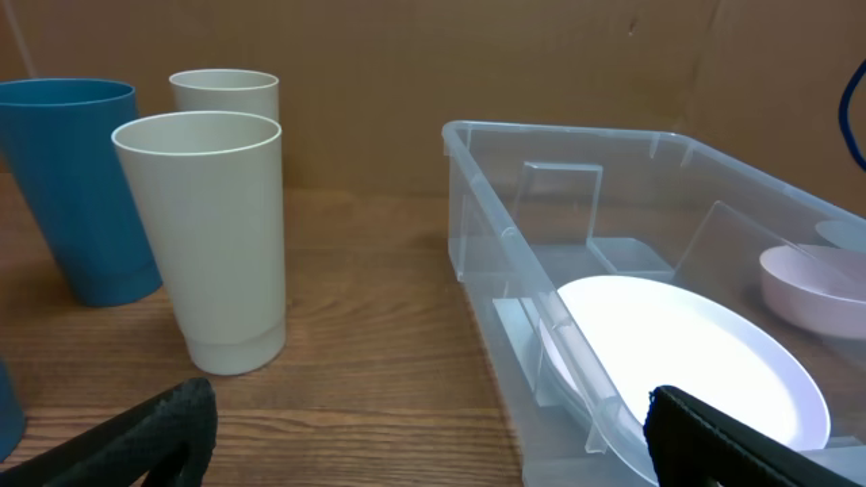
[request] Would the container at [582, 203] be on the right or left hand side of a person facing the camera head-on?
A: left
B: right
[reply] A
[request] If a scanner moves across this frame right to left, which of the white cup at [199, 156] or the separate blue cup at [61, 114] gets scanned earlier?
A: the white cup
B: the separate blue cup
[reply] A
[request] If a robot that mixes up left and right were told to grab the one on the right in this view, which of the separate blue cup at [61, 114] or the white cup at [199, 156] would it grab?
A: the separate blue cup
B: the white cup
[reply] A
